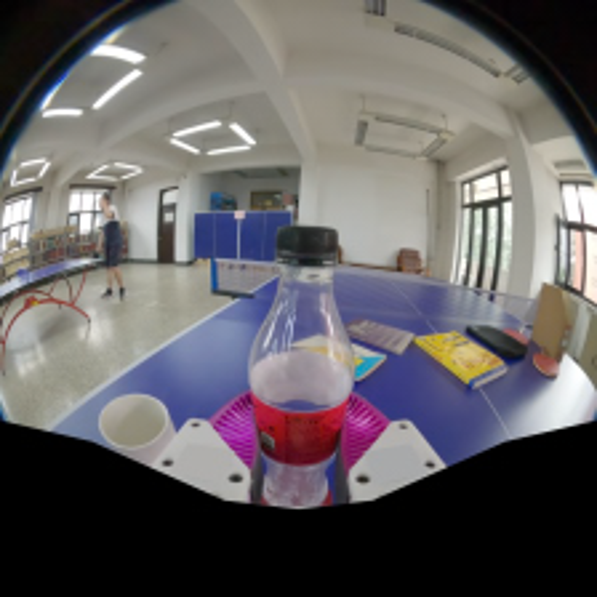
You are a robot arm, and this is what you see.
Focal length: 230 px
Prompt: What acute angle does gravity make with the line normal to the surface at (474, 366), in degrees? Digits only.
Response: 2

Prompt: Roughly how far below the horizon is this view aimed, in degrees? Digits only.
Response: 16

